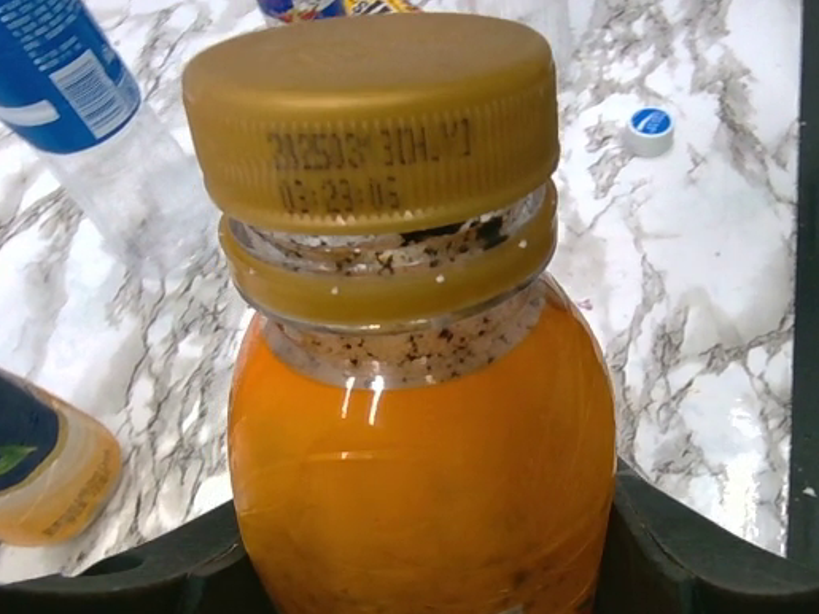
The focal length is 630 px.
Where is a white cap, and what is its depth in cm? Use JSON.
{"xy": [649, 132], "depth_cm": 38.3}
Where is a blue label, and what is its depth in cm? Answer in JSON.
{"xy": [54, 80], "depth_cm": 27.0}
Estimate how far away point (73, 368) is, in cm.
35.1
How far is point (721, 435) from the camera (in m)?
0.297
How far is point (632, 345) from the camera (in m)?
0.326
